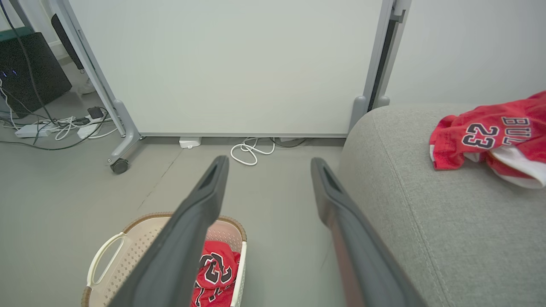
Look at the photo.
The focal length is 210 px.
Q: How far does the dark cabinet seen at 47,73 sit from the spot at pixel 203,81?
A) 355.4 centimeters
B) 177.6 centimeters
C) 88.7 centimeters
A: B)
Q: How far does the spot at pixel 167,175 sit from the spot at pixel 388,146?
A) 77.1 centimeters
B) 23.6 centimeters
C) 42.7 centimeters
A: A)
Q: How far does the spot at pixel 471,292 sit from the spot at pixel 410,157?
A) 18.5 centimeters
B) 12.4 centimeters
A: A)
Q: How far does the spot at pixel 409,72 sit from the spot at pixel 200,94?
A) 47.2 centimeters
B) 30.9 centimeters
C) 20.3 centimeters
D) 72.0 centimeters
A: D)
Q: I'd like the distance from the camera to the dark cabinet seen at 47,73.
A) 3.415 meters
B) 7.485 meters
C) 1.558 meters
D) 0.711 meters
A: C)
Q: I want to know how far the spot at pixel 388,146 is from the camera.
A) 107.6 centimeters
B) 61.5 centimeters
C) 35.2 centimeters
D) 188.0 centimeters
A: C)
